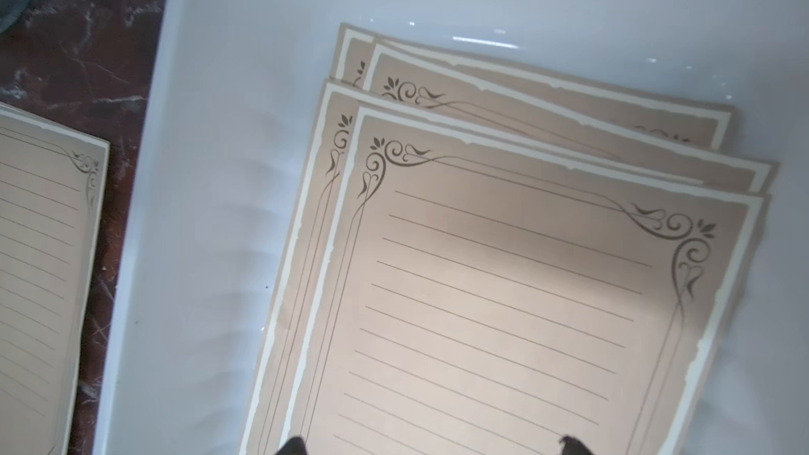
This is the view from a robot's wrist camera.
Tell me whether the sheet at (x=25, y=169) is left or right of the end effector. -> Left
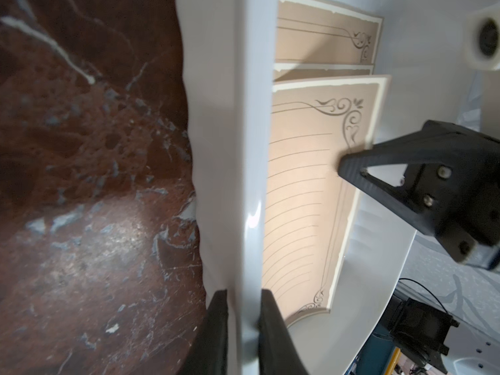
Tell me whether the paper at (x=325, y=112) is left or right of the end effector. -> Right
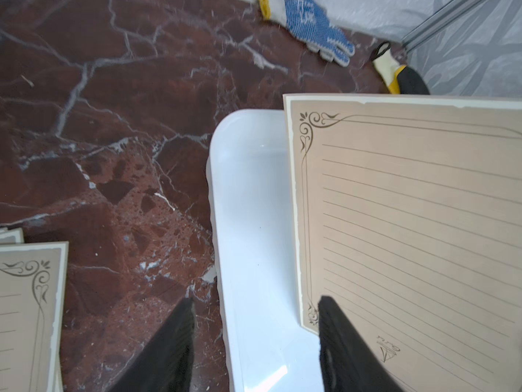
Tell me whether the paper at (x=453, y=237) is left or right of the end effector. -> Right
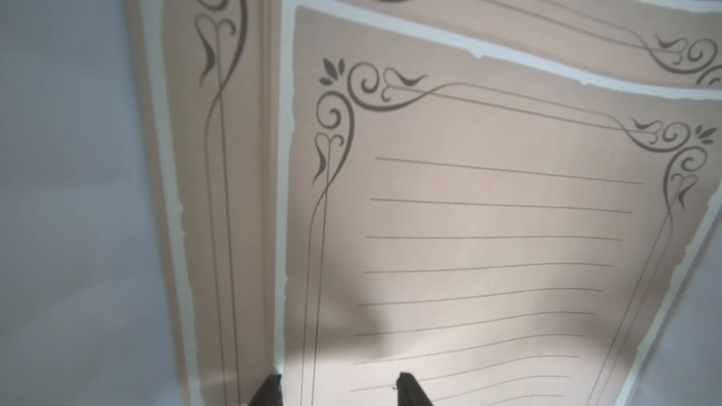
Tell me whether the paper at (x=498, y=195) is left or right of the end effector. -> Right
